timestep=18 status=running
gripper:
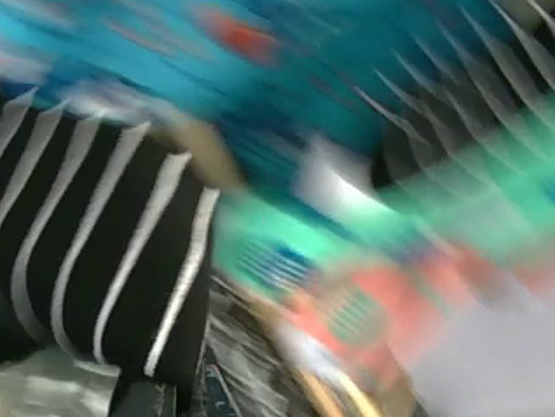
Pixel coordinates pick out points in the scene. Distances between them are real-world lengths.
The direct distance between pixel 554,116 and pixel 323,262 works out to 19.3 centimetres.
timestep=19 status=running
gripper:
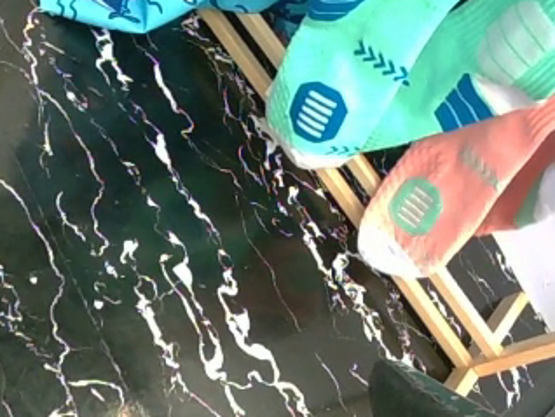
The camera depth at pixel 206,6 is 64.2 centimetres.
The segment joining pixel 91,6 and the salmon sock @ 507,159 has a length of 35.3 centimetres.
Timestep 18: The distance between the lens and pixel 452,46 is 42.3 centimetres.
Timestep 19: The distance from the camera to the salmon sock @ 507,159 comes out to 55.5 centimetres.
